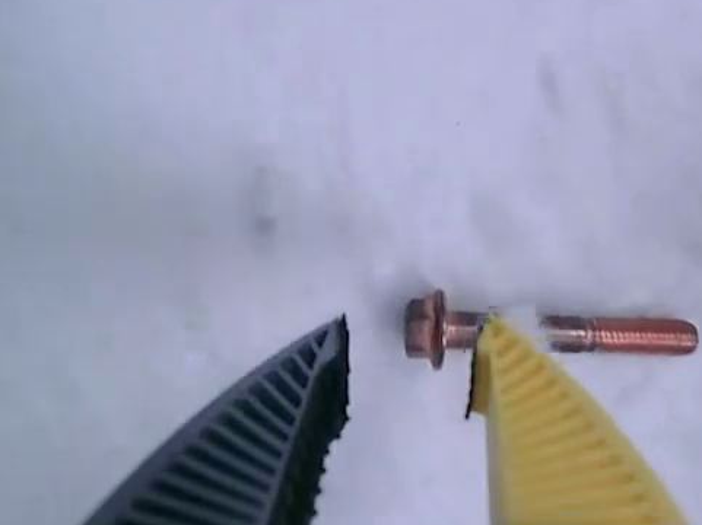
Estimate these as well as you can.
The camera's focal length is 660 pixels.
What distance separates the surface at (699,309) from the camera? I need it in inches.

Around 6.6 inches.

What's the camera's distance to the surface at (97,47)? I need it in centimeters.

Roughly 16.5 centimeters.

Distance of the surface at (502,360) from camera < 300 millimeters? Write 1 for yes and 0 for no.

1

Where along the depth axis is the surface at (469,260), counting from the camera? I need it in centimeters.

Depth: 17.1 centimeters.

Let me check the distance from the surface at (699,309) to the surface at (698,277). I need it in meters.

I get 0.009 meters.

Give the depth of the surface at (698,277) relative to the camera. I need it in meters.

Its depth is about 0.166 meters.

